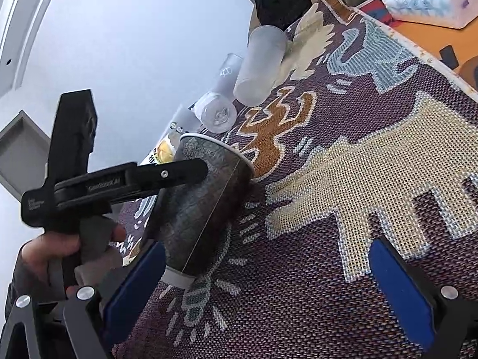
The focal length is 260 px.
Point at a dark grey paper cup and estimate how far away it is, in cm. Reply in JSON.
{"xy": [190, 217], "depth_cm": 21.4}
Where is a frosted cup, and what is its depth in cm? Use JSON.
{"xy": [267, 43], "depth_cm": 46.7}
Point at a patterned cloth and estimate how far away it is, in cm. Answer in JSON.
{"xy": [369, 140], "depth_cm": 19.9}
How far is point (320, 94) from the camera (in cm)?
31.2
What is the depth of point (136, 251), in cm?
38.2
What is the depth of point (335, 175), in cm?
20.0
